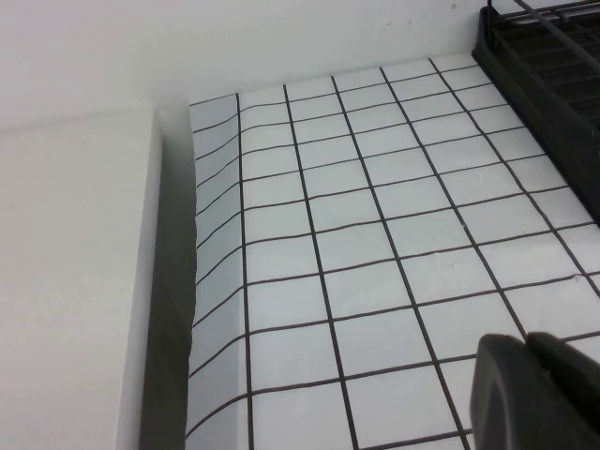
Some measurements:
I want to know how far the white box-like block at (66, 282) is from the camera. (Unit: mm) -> 372 mm or so.
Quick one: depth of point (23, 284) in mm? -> About 376 mm from the camera.
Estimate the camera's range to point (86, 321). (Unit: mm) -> Estimated at 344 mm.
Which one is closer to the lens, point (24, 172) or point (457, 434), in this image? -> point (457, 434)
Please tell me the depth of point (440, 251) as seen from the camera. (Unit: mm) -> I'd say 351 mm.
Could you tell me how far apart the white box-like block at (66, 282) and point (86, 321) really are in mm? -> Close to 43 mm.
